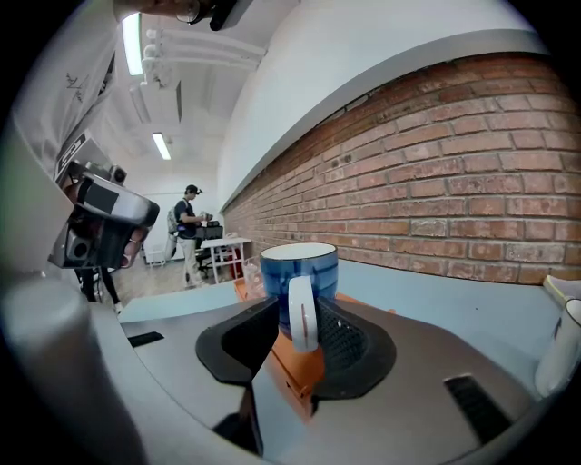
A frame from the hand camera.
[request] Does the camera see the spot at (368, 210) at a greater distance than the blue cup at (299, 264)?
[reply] Yes
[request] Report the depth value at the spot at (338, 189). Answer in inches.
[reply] The spot at (338, 189) has a depth from the camera of 22.7 in.
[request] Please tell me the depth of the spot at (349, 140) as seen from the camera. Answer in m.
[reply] From the viewpoint of this photo, the spot at (349, 140) is 0.492 m away.
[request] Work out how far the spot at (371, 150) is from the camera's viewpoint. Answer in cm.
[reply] Along the camera's viewing axis, the spot at (371, 150) is 42.6 cm out.
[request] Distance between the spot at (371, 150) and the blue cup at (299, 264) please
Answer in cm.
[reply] The segment joining the spot at (371, 150) and the blue cup at (299, 264) has a length of 53.3 cm.
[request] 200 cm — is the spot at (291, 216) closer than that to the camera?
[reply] Yes
